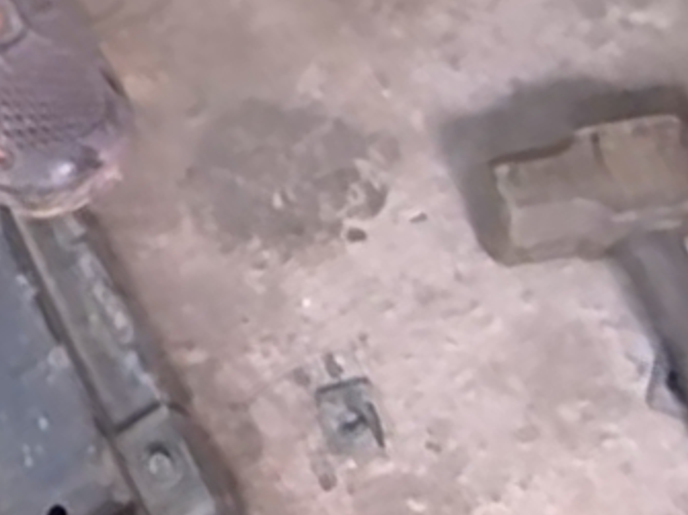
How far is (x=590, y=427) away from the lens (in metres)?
0.697

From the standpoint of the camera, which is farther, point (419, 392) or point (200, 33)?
point (200, 33)

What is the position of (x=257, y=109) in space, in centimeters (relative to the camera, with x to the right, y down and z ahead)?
(-5.1, -8.7, 75.3)

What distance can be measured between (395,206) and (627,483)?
194 millimetres

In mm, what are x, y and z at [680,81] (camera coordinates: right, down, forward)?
(200, -106, 794)

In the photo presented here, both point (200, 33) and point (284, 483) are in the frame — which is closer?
point (284, 483)

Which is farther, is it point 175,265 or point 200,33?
point 200,33

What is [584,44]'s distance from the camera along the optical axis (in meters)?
0.804

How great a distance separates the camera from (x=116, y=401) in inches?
23.12

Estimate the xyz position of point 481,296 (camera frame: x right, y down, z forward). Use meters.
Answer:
(0.075, 0.021, 0.719)

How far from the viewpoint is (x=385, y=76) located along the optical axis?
773 millimetres

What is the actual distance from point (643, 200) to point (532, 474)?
15.6 centimetres

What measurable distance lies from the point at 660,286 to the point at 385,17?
236mm

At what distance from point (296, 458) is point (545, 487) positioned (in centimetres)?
12.9

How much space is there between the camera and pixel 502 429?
0.685 metres

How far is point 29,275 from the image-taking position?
60.8 cm

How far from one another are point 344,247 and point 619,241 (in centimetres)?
14.9

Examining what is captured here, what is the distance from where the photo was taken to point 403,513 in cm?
66.3

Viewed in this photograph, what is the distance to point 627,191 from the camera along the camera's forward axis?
2.287 ft

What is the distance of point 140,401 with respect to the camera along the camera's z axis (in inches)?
23.10

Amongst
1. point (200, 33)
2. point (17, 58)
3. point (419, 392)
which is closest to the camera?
point (17, 58)

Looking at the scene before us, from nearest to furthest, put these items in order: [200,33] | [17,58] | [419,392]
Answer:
[17,58] < [419,392] < [200,33]
